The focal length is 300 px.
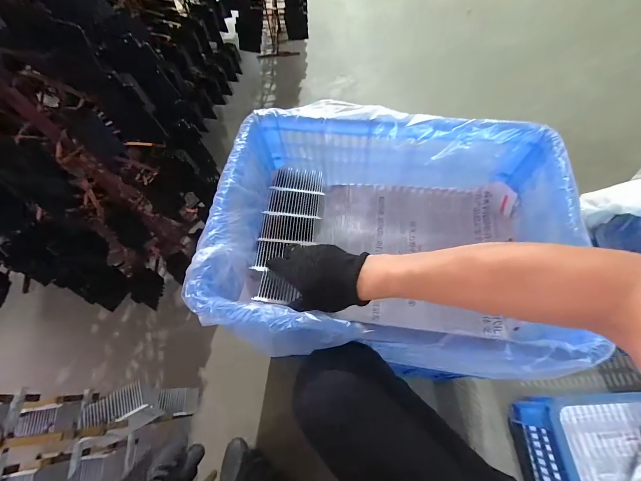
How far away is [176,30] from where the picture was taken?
0.94 metres

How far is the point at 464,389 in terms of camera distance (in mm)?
747

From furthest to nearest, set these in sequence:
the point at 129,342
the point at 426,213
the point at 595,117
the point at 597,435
the point at 595,117
the point at 129,342
the point at 597,435
the point at 426,213

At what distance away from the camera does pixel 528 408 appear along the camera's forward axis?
2.187ft

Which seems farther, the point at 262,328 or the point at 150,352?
the point at 150,352

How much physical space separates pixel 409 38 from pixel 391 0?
30.1cm

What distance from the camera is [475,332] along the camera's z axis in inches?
19.95

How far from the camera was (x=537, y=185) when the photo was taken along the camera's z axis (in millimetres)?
462

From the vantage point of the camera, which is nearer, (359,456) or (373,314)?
(359,456)

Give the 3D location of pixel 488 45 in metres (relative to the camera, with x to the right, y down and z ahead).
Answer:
(0.819, -0.950, 1.467)

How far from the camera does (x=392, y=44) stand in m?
1.48

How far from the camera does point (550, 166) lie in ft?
1.40

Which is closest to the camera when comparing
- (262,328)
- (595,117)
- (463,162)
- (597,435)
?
(262,328)

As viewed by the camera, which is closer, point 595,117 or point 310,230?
point 310,230

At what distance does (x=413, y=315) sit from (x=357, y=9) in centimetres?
168.4

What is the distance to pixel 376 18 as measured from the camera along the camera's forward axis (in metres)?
1.56

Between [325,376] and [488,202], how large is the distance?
0.44 m

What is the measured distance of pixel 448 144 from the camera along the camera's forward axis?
18.62 inches

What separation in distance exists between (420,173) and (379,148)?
0.337ft

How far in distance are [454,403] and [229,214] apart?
70.5 centimetres

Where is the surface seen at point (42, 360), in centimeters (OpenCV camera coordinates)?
(-79.6, 34.4, 86.1)

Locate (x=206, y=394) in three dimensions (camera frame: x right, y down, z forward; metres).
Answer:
(-0.303, 0.409, 0.799)

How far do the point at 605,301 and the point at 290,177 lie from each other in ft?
1.58
